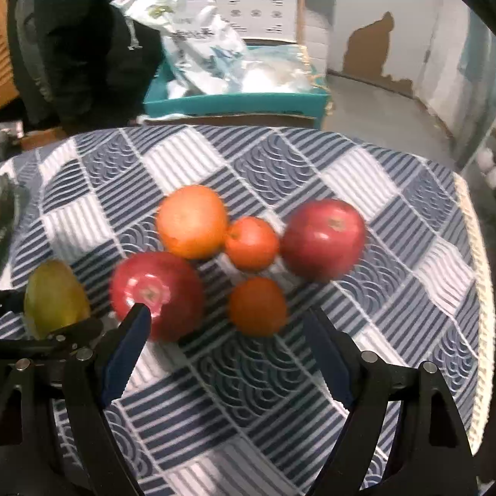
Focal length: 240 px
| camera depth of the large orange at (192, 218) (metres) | 0.177 |
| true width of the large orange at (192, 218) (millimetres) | 57 |
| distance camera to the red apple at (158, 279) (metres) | 0.149 |
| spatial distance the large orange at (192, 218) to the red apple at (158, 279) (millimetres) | 55 |
